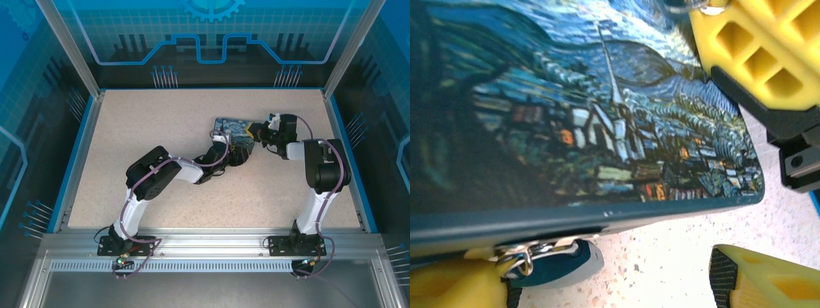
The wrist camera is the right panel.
Estimate depth: the Starry-Night box at (598, 128). In centimeters, please.
About 5.8cm.
Where along the depth axis is the surface at (756, 83), counting from the camera? In centimeters, please.
About 9.5cm.
Determine the distance from the surface at (749, 297) to the Starry-Night box at (598, 128). In centimeters, please.
About 5.5cm.
Is the surface at (699, 155) located more distant from the camera compared to the surface at (802, 231)? Answer yes or no.
No.
If I'm looking through this camera, how far away is the surface at (775, 178)? In centimeters, please.
About 34.3cm.
How far off is the surface at (812, 208) from the surface at (775, 178)? In centimeters, please.
About 12.2cm.
